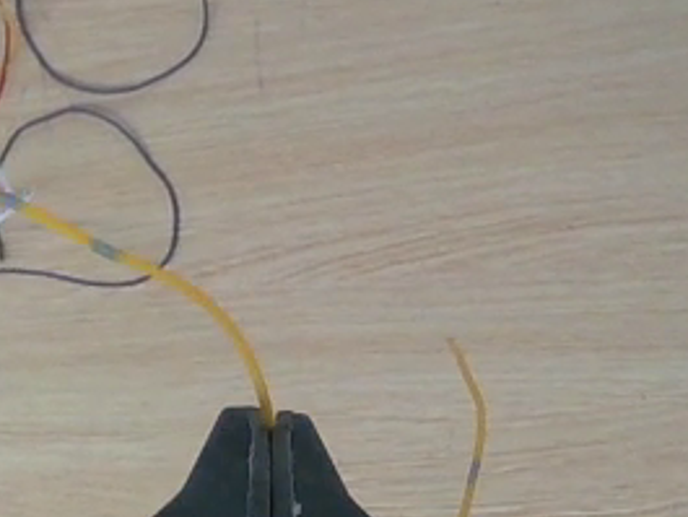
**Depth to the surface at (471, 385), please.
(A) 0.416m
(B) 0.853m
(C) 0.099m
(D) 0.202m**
(A) 0.416m

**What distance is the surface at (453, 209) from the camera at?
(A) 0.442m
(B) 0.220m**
(A) 0.442m

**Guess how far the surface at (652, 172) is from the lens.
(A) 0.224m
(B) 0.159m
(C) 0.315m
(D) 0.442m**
(D) 0.442m

